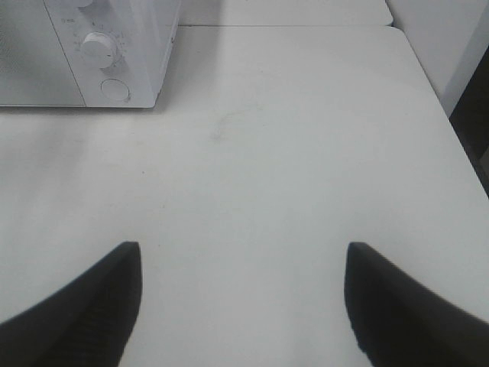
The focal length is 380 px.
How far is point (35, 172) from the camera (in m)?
0.460
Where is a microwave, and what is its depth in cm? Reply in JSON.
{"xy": [72, 53], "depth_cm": 45.5}
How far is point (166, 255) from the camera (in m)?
0.385
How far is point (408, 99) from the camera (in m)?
0.554
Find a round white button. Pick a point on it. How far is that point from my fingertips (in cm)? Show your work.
Where the fingertips would meet: pixel (245, 267), depth: about 12.0 cm
Round white button: pixel (114, 89), depth: about 49.4 cm
Forward = object depth - fingertip depth = 49.4 - 12.0 = 37.4 cm
Right of the fingertips: about -16.8 cm
Down from the fingertips: about -13.2 cm
Straight-line distance = sqrt(forward^2 + right^2 + down^2) = sqrt(37.4^2 + (-16.8)^2 + (-13.2)^2) = 43.1 cm
